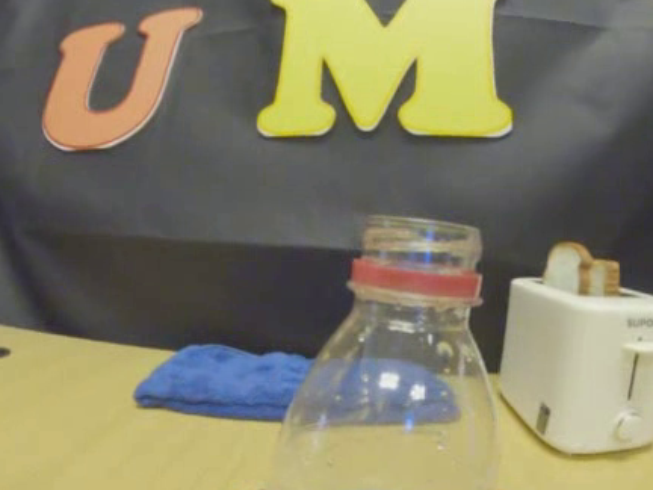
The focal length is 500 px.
What's the camera depth reading for the surface at (297, 100)? Measure in m. Format: JSON Answer: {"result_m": 0.669}
What's the camera depth reading for the surface at (460, 454)? Measure in m. Format: JSON Answer: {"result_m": 0.095}
What's the camera depth reading for the surface at (129, 451)? Measure in m. Format: JSON Answer: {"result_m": 0.354}
